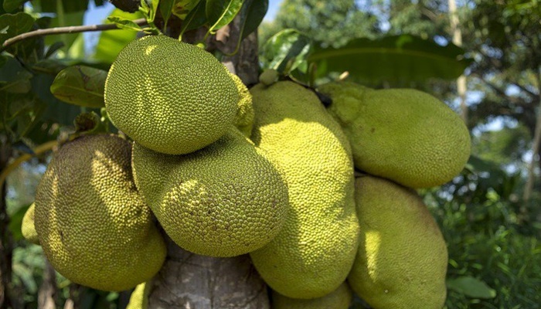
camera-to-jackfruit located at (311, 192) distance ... 1.9 m.
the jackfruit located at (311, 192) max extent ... 0.5 m.
